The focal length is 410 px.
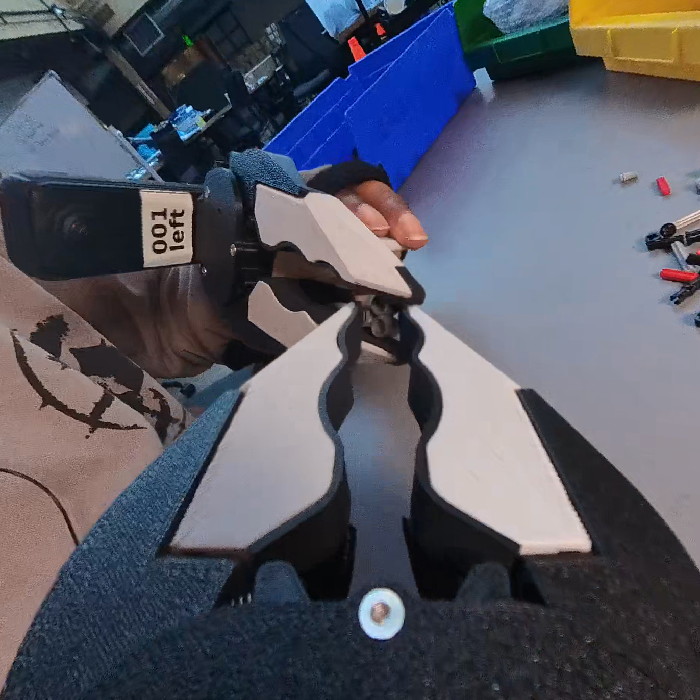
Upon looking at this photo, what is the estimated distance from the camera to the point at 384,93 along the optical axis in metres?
0.441

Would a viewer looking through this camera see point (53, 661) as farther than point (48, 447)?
No

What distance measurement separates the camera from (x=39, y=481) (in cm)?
23.1

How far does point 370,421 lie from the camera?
0.254m

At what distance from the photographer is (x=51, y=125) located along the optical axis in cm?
265.7

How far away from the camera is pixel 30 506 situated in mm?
223

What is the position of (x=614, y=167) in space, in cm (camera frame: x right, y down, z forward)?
(18.8, -13.0, 27.3)

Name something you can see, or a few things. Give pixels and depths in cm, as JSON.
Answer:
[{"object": "small dark connector", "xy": [378, 319], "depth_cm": 14.8}, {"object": "blue bin", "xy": [390, 107], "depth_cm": 45.0}, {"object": "grey table", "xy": [586, 388], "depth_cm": 18.1}, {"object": "green bin", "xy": [512, 38], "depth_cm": 44.2}]

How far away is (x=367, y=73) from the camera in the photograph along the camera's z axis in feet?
2.140

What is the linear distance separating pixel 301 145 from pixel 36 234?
0.504 metres

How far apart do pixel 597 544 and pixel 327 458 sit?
0.047 meters

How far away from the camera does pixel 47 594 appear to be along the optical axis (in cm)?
21.3

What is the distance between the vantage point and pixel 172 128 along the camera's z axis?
11.094ft

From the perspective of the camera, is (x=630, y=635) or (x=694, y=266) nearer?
(x=630, y=635)

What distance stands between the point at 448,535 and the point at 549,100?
0.482 metres

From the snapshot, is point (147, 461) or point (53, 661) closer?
point (53, 661)

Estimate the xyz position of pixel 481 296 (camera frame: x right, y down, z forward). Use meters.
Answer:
(0.090, -0.036, 0.267)
